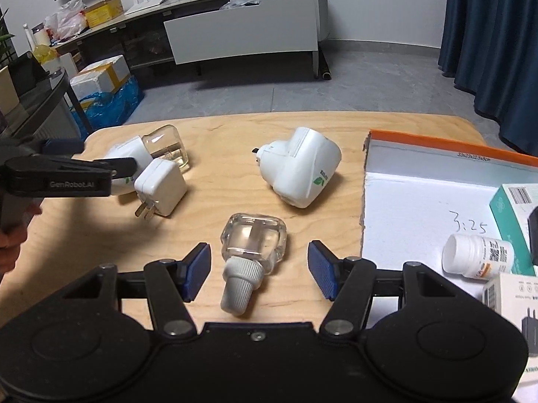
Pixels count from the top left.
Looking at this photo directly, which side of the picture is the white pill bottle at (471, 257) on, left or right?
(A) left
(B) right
(B) right
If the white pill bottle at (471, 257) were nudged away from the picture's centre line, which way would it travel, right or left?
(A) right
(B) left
(A) right
